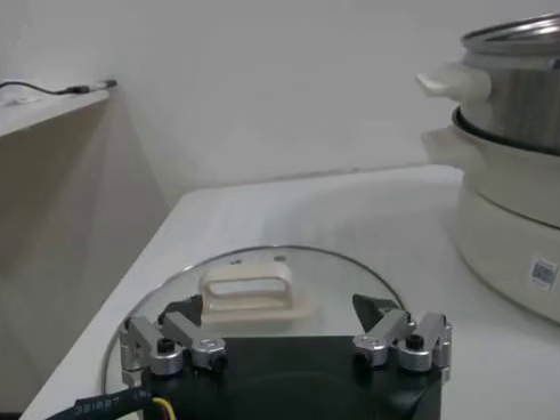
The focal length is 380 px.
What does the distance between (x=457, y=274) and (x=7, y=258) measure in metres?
0.961

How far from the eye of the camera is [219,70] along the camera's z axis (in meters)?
0.642

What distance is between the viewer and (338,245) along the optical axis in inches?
18.52

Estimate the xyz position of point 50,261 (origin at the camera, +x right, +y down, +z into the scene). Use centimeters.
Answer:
(-54.1, 12.2, 84.8)

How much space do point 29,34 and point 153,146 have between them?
0.292m

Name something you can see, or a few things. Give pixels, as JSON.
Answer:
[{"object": "glass lid", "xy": [250, 293]}]

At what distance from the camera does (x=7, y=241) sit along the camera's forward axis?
2.745 ft

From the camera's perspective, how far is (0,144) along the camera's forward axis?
735mm

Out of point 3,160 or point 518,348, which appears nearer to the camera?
point 518,348

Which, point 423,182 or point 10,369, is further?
point 10,369

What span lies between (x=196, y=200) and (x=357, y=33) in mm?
383

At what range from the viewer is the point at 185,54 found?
637mm

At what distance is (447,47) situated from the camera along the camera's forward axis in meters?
0.596

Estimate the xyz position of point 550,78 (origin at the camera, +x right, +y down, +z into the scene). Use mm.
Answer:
(173, -85, 249)

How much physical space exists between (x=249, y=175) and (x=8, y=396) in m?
1.071

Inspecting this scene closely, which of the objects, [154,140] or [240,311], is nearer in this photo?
[240,311]

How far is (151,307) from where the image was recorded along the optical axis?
401mm

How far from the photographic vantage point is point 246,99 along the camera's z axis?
0.659 m
